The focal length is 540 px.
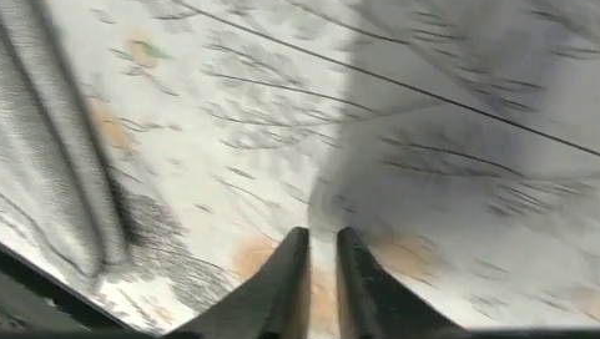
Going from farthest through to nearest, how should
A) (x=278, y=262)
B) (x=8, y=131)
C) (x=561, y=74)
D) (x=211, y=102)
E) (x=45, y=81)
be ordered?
1. (x=8, y=131)
2. (x=45, y=81)
3. (x=211, y=102)
4. (x=278, y=262)
5. (x=561, y=74)

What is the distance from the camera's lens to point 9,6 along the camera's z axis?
0.162m

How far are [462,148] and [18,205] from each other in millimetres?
214

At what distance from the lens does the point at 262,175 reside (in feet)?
0.503

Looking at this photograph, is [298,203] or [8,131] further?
[8,131]

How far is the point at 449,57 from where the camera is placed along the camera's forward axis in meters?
0.103

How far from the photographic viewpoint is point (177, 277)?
22.0 cm

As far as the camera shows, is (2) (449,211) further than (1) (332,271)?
No

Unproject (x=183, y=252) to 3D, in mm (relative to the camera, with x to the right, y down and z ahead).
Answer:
(-43, 31, 205)

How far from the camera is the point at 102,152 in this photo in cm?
19.2

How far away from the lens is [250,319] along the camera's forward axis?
0.270ft

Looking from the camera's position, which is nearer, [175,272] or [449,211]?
[449,211]

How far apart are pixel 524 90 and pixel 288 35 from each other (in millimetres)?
51

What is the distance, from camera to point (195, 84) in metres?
0.145

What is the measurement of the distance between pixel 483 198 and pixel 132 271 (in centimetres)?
17.2

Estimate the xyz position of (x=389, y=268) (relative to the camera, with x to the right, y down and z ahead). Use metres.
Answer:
(0.025, 0.028, 0.148)

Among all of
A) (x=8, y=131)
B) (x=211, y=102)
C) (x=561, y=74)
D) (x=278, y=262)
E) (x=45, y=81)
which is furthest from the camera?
(x=8, y=131)

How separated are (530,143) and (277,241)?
0.288 feet

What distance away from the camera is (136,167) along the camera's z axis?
0.612 ft

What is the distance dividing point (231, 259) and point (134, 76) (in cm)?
7.1

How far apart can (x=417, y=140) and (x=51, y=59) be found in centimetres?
11.9

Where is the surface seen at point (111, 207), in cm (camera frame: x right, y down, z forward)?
(-7.2, 1.5, 21.0)

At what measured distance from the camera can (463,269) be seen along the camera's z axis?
134mm
